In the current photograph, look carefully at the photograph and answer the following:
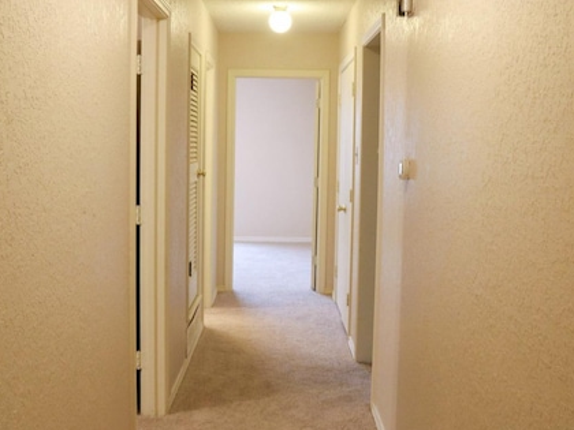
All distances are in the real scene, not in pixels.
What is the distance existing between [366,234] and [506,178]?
2635 millimetres

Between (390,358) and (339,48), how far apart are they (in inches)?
136

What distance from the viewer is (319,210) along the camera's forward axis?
613 centimetres

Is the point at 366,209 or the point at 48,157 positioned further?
the point at 366,209

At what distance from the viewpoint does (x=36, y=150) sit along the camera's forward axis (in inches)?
57.9

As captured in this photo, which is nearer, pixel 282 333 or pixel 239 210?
pixel 282 333

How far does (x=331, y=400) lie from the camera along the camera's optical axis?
11.9ft

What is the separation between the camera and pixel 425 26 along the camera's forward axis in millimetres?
2354

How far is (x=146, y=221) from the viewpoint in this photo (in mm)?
3131

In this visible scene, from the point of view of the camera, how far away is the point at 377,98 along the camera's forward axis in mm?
4097

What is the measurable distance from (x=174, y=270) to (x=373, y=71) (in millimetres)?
1682

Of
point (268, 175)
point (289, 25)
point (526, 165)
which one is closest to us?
point (526, 165)

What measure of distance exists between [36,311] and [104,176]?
670 mm

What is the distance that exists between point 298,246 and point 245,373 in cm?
505

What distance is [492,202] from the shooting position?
1575 millimetres

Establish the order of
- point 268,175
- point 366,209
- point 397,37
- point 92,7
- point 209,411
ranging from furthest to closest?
point 268,175 > point 366,209 > point 209,411 > point 397,37 > point 92,7

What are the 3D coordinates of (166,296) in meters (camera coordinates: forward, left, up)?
(3.24, 0.58, -0.39)

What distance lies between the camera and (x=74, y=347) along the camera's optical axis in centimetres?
181

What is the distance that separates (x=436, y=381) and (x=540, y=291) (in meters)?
0.90

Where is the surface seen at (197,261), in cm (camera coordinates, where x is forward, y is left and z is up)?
(461, 61, -32)

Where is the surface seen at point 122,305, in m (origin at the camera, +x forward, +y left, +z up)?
(2.34, 0.57, -0.31)

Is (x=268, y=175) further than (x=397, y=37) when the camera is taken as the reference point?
Yes

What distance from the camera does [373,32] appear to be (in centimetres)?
354
